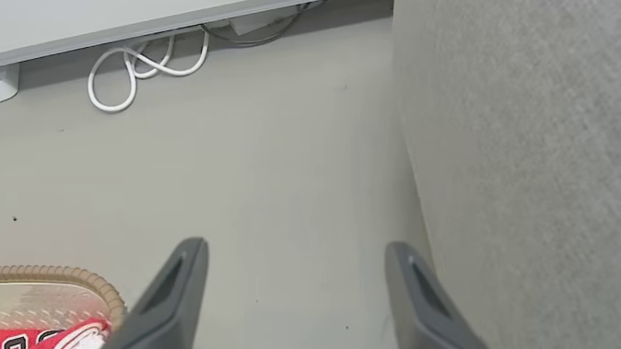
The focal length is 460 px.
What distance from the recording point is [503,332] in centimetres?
18.2

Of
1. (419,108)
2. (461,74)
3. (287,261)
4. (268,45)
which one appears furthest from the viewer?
(268,45)

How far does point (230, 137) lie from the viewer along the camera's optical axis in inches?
23.86

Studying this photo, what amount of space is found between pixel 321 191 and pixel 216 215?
125 millimetres

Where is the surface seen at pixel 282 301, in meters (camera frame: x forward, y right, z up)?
(0.439, -0.029, -0.126)

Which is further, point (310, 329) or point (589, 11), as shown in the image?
point (310, 329)

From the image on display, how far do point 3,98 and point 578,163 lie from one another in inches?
33.44

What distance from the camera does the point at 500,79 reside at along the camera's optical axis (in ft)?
0.644

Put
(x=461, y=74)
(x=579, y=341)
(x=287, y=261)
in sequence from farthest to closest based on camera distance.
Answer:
(x=287, y=261) → (x=461, y=74) → (x=579, y=341)

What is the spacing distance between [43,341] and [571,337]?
1.184 feet

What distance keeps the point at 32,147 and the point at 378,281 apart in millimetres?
537

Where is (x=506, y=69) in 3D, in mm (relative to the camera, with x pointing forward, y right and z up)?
(192, 79, 42)

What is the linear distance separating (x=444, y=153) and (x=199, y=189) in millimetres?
356

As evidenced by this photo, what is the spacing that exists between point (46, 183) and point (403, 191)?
1.530ft

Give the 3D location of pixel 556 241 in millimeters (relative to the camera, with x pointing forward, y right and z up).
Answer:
(149, 81, -22)

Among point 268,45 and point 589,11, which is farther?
point 268,45

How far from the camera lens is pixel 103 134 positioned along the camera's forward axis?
64.6 cm

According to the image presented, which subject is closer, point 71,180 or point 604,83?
point 604,83

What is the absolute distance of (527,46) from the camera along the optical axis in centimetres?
17.8

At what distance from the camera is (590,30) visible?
0.148 m

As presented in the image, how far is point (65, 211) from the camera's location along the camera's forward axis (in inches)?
22.12

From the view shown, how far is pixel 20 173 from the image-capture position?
2.031 ft

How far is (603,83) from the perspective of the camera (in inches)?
5.46
